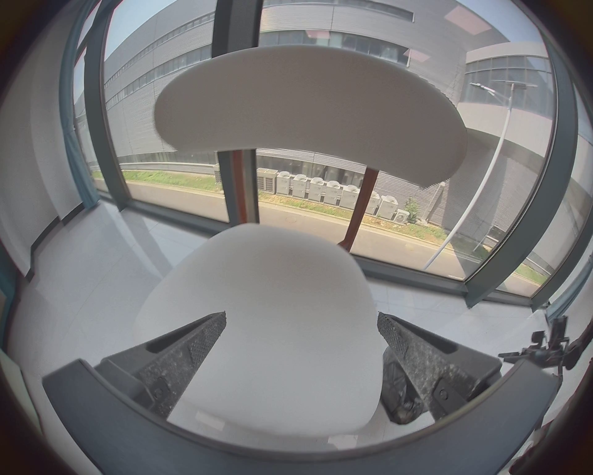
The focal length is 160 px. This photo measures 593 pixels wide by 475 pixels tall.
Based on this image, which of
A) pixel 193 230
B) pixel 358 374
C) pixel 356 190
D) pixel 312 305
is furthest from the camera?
pixel 193 230

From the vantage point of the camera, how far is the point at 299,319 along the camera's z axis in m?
0.217

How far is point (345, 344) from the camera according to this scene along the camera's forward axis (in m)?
0.193

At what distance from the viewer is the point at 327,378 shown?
158 mm

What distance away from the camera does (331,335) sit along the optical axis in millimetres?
202

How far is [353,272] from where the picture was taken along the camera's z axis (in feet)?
0.954

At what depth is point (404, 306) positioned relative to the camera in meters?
0.693

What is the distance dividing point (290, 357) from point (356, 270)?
193 mm

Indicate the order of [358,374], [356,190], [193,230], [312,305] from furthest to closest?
1. [193,230]
2. [356,190]
3. [312,305]
4. [358,374]

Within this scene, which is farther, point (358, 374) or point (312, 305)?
point (312, 305)

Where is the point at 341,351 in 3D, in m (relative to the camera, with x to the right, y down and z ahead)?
(0.061, 0.155, 0.185)

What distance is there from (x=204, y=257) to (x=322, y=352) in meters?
0.260

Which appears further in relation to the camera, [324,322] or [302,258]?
[302,258]

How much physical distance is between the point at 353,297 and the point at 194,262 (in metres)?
0.294

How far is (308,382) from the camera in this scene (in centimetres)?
15.4

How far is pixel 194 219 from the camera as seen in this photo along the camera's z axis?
3.052ft

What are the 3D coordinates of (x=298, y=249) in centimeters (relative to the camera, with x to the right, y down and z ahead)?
(0.4, 2.4, 32.2)

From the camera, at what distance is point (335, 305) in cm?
23.9

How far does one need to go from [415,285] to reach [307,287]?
865 millimetres

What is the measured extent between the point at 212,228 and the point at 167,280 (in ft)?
2.356

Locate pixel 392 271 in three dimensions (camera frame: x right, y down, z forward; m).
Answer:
(0.528, 0.187, 0.801)

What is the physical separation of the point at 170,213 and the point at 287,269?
114.2 centimetres

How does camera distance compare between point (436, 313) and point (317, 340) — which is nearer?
point (317, 340)
